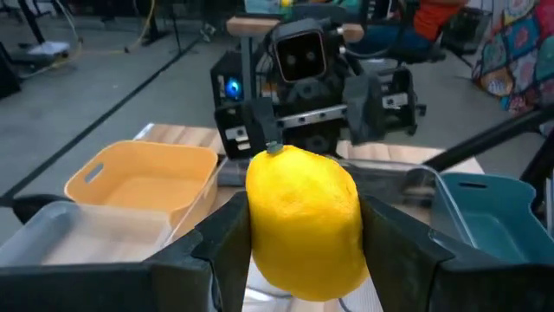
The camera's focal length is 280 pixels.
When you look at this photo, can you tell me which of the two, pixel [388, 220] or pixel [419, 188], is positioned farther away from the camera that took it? Pixel [419, 188]
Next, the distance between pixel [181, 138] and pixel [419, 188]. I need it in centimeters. 50.9 cm
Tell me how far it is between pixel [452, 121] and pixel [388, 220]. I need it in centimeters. 268.4 cm
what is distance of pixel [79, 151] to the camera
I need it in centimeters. 200.1 cm
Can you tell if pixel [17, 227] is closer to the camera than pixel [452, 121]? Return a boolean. True
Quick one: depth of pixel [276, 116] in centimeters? 26.5 cm
